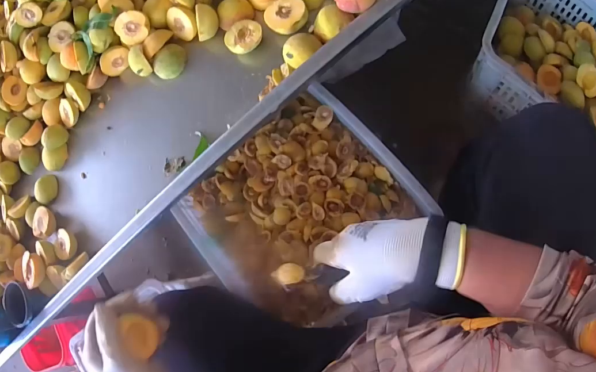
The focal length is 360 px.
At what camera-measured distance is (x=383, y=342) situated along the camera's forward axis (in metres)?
0.312

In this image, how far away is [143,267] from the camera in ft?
3.129

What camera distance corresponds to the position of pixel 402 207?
60.8 cm

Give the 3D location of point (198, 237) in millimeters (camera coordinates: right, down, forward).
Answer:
(-185, 96, 637)

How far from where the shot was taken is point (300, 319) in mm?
581

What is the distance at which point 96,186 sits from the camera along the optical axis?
1.790 ft

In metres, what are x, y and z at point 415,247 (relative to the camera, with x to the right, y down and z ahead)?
(0.111, 0.055, 0.315)

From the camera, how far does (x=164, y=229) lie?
938 mm

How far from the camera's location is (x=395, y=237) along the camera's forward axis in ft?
1.085

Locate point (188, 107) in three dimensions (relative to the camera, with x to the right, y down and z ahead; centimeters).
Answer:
(-16.5, -12.2, 51.4)

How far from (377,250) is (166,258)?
0.764m

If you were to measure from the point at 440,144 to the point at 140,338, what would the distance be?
69.9cm

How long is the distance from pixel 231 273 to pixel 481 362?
482 millimetres

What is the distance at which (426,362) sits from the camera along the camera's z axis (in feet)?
0.842

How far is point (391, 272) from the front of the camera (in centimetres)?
32.4

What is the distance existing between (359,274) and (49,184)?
0.580 meters
